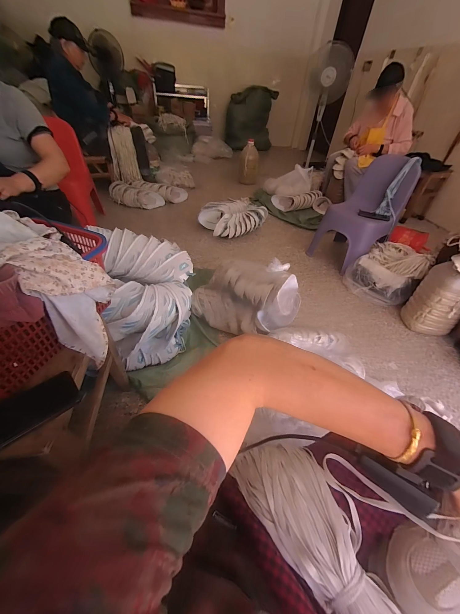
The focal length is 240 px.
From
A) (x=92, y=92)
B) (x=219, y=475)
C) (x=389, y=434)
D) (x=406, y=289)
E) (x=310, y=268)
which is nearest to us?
(x=219, y=475)

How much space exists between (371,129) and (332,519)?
2.457m

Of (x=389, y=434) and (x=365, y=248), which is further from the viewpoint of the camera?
(x=365, y=248)

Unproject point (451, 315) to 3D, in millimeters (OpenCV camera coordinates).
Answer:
(948, 36, 1017)

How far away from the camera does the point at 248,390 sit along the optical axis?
0.201 m

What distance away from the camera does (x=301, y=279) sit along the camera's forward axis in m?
1.391

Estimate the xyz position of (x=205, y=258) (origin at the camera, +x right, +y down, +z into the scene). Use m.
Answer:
(-0.156, -0.308, 1.498)

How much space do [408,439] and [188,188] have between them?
8.241ft

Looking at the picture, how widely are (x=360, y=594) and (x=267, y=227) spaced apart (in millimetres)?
1843

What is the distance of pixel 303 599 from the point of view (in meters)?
0.246

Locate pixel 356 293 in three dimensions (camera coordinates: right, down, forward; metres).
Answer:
(0.694, -0.072, 1.304)

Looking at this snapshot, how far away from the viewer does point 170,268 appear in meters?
0.738

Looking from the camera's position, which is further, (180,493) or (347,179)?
(347,179)

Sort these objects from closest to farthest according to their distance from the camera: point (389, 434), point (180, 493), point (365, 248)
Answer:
point (180, 493), point (389, 434), point (365, 248)

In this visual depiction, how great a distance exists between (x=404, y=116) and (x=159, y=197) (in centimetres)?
193.5

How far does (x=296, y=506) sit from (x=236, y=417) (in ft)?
0.728

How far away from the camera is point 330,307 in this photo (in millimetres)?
1237

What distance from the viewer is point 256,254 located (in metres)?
1.575

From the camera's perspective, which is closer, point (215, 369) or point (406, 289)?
point (215, 369)

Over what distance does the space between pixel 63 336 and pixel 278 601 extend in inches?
18.32

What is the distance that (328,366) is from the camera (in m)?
0.224

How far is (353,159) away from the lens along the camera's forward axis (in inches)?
72.90

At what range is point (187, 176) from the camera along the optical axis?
2.299 metres
